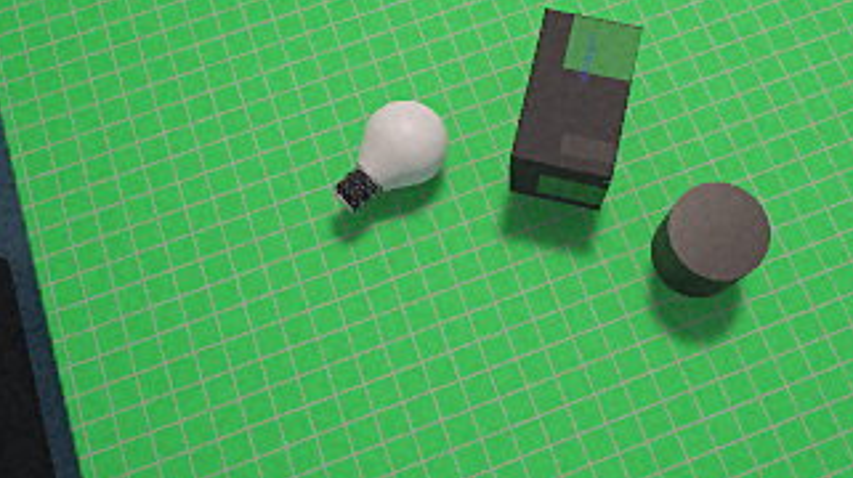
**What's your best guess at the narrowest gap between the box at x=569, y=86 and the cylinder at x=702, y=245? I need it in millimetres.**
27 mm

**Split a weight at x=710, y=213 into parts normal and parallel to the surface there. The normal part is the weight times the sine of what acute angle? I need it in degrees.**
90°

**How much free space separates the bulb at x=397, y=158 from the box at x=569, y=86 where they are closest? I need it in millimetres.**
30 mm

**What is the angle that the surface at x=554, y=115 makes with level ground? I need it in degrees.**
0°

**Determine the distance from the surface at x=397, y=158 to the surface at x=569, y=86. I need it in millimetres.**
80 mm

